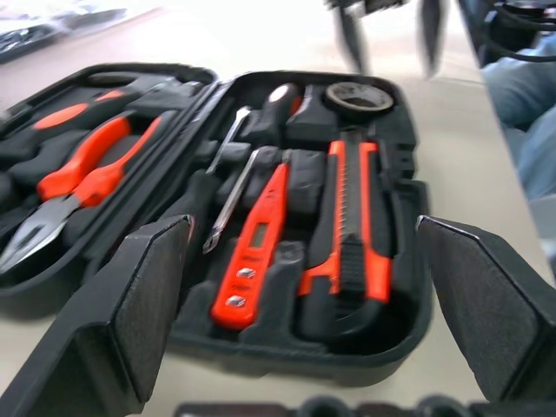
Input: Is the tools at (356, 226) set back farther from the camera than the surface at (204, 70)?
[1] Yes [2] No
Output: 2
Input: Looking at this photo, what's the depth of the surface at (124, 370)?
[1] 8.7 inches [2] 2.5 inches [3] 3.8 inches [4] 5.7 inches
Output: 2
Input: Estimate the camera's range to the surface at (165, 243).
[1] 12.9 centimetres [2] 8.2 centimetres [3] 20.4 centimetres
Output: 2
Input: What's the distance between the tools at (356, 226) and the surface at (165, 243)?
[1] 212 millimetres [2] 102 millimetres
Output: 2
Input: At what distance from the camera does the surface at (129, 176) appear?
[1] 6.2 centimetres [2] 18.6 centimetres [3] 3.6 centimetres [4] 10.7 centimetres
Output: 2
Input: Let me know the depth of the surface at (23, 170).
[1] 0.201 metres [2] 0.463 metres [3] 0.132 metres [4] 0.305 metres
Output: 1
